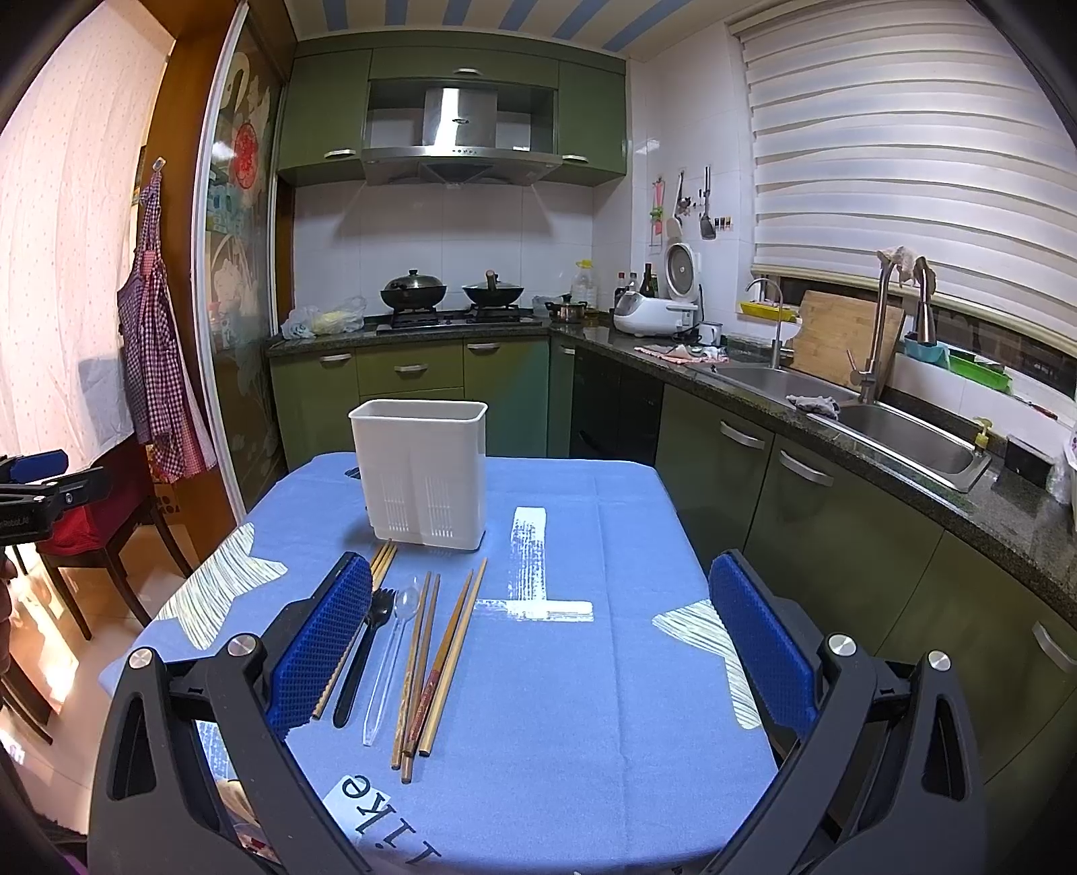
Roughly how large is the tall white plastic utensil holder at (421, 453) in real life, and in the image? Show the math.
Actual size ≈ 16.4 cm
Edges: (416, 542), (418, 400)
Size in pixels = √((418 − 416)² + (542 − 400)²) = 142 px
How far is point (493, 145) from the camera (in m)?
1.647
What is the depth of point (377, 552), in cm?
43.9
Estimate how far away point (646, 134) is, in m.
1.680
